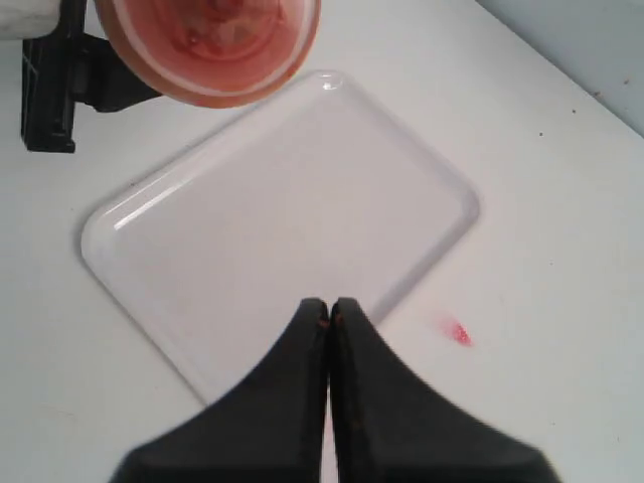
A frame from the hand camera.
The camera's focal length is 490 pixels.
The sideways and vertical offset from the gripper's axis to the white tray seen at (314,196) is 0.4 centimeters to the left and 4.6 centimeters down.
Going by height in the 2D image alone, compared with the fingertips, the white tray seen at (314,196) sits higher.
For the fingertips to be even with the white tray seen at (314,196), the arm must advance 27.5 centimeters.
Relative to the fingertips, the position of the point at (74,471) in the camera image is lower.
